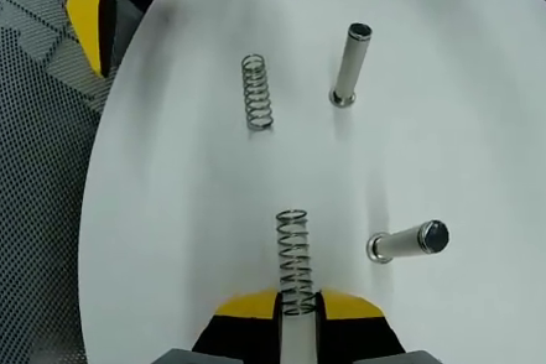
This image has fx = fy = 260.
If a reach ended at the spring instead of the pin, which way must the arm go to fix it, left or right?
right
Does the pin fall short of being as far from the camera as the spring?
yes
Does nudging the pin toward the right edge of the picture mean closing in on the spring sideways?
no
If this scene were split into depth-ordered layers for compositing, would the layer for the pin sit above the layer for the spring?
yes
